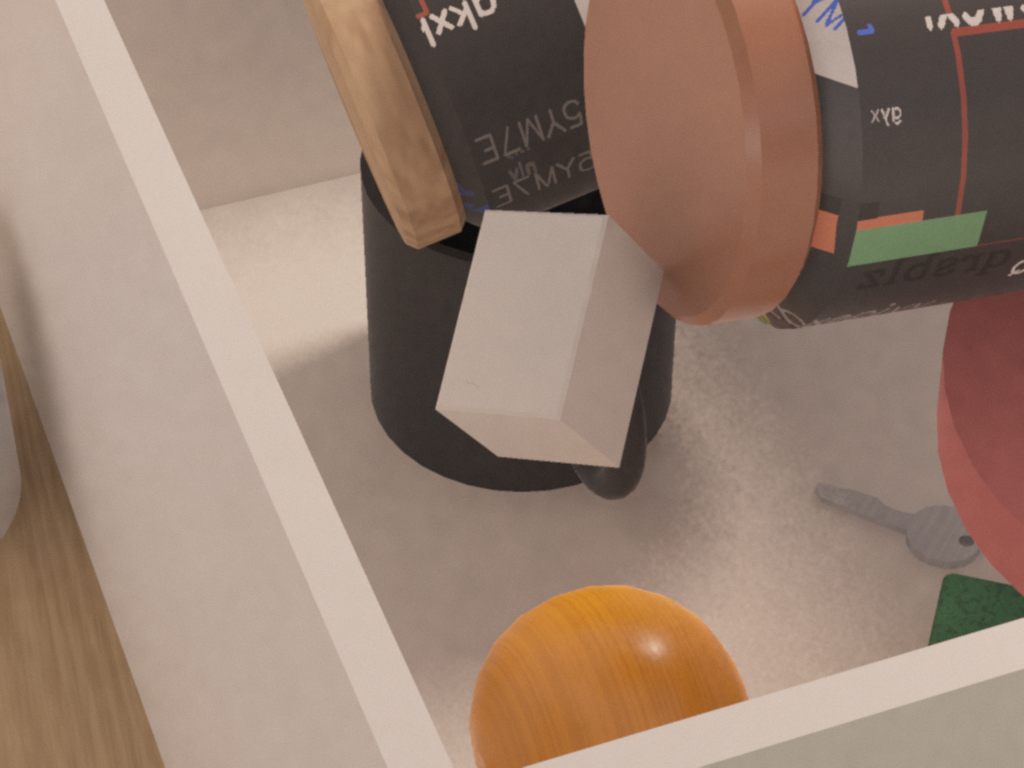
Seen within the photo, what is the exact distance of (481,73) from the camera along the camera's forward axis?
1.972 ft

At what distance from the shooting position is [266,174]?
0.78 meters

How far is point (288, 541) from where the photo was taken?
0.40 m

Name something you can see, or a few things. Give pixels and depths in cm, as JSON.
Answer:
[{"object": "key", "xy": [921, 529], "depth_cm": 68.9}]

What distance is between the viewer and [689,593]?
0.68 meters

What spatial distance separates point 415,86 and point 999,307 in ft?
0.46

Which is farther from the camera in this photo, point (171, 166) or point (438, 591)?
point (438, 591)

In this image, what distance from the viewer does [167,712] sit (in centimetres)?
60.6

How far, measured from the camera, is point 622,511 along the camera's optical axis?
697mm

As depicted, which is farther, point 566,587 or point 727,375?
point 727,375

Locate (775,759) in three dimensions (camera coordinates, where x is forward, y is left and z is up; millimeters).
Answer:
(369, -36, -52)

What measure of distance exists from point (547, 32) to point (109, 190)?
0.488 ft

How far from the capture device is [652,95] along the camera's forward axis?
0.51 m

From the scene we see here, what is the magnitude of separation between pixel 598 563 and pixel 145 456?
183mm

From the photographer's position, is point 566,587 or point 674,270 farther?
point 566,587

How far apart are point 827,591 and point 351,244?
183mm

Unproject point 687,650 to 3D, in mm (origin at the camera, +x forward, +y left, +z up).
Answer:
(581, -38, -58)

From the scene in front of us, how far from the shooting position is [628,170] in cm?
52.1
